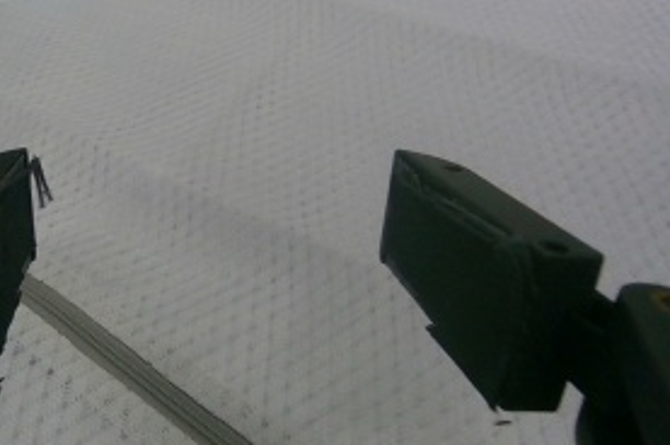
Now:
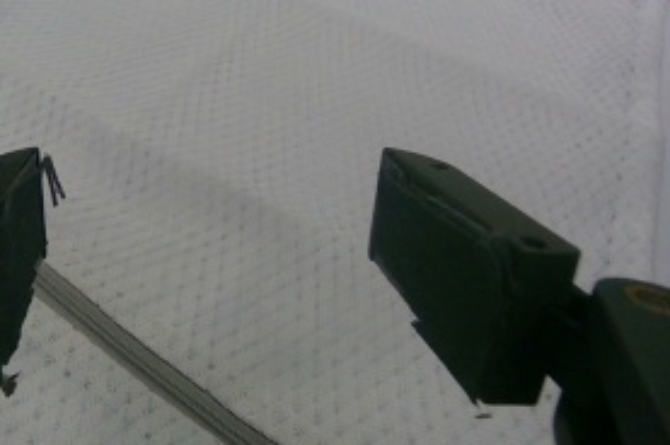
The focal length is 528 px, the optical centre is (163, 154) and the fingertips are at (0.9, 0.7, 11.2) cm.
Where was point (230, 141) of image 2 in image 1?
[276, 173]
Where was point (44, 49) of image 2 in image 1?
[85, 94]
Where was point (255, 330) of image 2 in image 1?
[308, 380]
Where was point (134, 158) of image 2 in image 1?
[178, 202]
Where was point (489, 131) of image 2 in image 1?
[568, 129]
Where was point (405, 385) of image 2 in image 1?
[453, 424]
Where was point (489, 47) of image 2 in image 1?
[566, 27]
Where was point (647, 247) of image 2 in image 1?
out of view
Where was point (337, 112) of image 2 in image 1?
[389, 126]
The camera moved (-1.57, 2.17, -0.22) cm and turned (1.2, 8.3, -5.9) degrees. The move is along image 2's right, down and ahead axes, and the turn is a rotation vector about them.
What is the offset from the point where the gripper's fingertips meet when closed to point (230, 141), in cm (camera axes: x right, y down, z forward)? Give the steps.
Same point in image 1: (276, 173)
Lens distortion: small
Without the rotation = (276, 173) rotated by (-1.2, -8.3, 5.9) degrees = (195, 191)
Shift in y = 191 - 141 = 50 px
Pixels from centre = 191 - 154 = 37 px
Depth = (focal length × move down - pixels from centre × move ahead) / shift = (528 × 2.17 - 37 × (-0.22)) / 50 = (1145.76 - (-8.14)) / 50 = 1153.9 / 50 = 23.1 cm
Right of the camera = (x - centre x) × depth / focal length = (230 - 163) × 23.1 / 528 = 2.9 cm
Down from the camera = (y - centre y) × depth / focal length = (141 - 154) × 23.1 / 528 = -0.6 cm
From the fingertips = (right, down, depth) - fingertips = (2.9, -0.6, 23.1) - (0.9, 0.7, 11.2) = (2.0, -1.3, 11.9) cm
Would the fingertips close on that exact spot? no
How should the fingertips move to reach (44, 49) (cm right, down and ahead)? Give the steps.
Same point in image 1: (85, 94)
Lens distortion: small
Without the rotation = (85, 94) rotated by (-1.2, -8.3, 5.9) degrees = (11, 92)
Shift in y = 92 - 49 = 43 px
Pixels from centre = 92 - 154 = -62 px
Depth = (focal length × move down - pixels from centre × move ahead) / shift = (528 × 2.17 - (-62) × (-0.22)) / 43 = (1145.76 - 13.64) / 43 = 1132.12 / 43 = 26.3 cm
Right of the camera = (x - centre x) × depth / focal length = (44 - 163) × 26.3 / 528 = -5.9 cm
Down from the camera = (y - centre y) × depth / focal length = (49 - 154) × 26.3 / 528 = -5.2 cm
From the fingertips = (right, down, depth) - fingertips = (-5.9, -5.2, 26.3) - (0.9, 0.7, 11.2) = (-6.8, -5.9, 15.1) cm
Would the fingertips close on that exact spot? no
